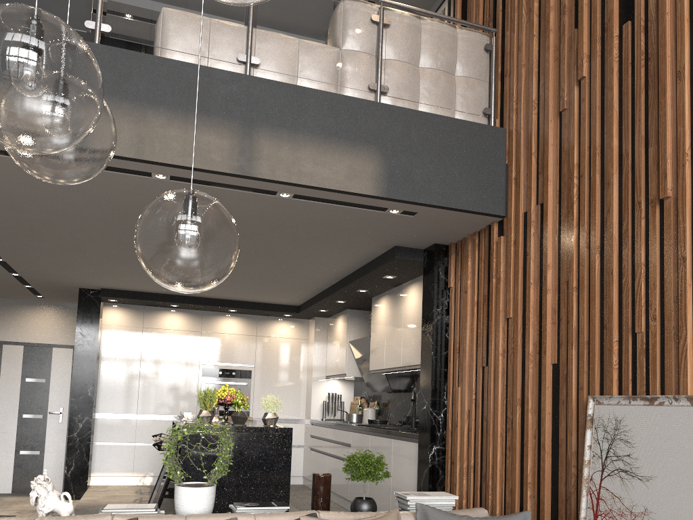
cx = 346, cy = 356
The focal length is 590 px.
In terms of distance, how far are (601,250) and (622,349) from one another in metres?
0.56

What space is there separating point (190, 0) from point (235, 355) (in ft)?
16.6

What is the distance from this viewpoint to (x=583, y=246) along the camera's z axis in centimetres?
318

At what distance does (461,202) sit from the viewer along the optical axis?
12.6 feet

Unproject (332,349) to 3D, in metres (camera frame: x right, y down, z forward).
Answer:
(-0.18, -0.09, 7.83)

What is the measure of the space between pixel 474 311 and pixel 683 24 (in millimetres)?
2055

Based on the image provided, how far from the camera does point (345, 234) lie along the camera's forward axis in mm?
4492

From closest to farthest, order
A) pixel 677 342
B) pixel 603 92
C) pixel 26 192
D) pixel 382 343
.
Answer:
1. pixel 677 342
2. pixel 603 92
3. pixel 26 192
4. pixel 382 343

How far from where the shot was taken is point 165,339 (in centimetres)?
775

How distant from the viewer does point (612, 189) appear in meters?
2.99

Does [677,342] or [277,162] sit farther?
[277,162]

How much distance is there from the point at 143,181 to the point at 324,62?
1.34m

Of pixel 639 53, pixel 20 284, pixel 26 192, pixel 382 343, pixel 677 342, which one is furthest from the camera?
pixel 20 284

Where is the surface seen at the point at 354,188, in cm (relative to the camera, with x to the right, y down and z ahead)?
(5, -102, 360)

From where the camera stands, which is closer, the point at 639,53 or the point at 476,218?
the point at 639,53

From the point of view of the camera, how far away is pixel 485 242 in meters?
4.14

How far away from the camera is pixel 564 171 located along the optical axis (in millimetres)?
3384

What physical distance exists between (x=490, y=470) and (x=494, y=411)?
0.39 m

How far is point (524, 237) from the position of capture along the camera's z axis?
373 centimetres

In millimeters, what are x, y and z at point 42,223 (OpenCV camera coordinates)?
(-2304, -1012, 4496)

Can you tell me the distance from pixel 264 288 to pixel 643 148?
4.55 metres

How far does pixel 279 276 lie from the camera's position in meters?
6.08

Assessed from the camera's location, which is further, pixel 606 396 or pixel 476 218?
pixel 476 218
